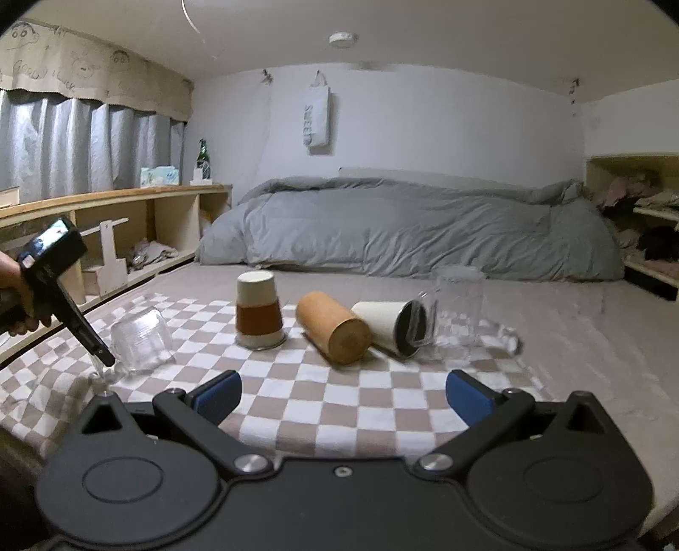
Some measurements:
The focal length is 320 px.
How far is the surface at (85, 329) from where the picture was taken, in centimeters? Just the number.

24.9

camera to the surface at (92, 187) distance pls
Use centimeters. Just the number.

85.7

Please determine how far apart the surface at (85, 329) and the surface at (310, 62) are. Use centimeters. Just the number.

157.5

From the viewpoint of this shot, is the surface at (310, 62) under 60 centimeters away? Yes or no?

no

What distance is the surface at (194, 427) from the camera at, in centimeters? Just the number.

6.7

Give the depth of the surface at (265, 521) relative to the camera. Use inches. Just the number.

1.6

